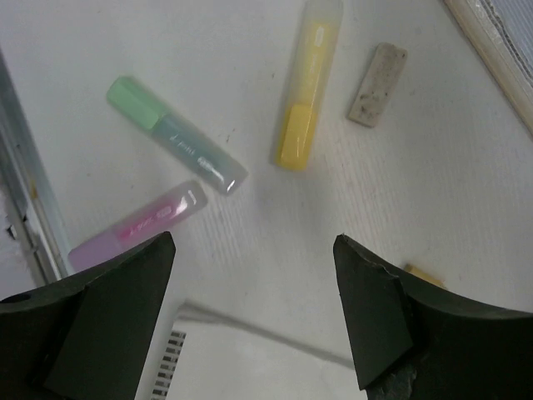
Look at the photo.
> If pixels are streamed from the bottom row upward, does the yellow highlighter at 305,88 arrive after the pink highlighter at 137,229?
yes
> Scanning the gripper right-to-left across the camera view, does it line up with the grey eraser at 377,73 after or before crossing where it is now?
before
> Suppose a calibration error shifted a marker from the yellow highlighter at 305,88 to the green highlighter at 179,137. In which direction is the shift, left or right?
left
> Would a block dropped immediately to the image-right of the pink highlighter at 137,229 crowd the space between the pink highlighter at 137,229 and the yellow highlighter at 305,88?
yes
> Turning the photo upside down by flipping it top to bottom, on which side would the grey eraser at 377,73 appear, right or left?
right
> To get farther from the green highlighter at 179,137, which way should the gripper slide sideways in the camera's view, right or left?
right
